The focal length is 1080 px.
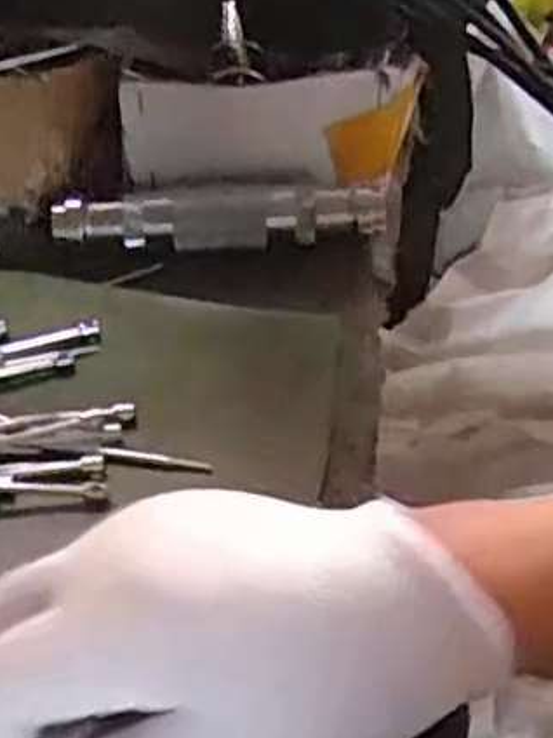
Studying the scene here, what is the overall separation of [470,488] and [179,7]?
1.003 ft

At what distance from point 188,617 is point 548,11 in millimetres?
1516

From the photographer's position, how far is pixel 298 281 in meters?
0.464

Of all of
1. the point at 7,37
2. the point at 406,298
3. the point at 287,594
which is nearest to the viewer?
the point at 287,594

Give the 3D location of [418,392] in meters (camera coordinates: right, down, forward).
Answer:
(0.080, 0.013, 0.613)

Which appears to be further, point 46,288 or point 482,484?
point 482,484

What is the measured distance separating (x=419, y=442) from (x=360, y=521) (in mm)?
337

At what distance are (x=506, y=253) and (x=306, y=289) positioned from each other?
0.270 metres

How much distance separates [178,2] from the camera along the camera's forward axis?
52.1 cm

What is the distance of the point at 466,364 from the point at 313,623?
0.383 metres

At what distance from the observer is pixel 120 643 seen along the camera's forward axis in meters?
0.243

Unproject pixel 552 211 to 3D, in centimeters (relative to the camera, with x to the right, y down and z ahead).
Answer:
(17.9, -10.3, 70.8)

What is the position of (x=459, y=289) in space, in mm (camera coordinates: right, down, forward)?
(123, -53, 728)

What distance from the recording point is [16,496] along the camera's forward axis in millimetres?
360

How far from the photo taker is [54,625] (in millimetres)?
247

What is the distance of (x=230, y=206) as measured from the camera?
1.511 feet

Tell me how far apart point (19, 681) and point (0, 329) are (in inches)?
7.75

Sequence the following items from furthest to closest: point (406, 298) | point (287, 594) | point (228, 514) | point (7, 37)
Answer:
1. point (406, 298)
2. point (7, 37)
3. point (228, 514)
4. point (287, 594)

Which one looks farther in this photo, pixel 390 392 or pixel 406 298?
pixel 406 298

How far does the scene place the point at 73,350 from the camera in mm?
412

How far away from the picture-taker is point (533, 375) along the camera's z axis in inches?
24.31

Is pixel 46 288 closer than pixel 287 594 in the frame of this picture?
No

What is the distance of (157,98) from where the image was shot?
458 mm
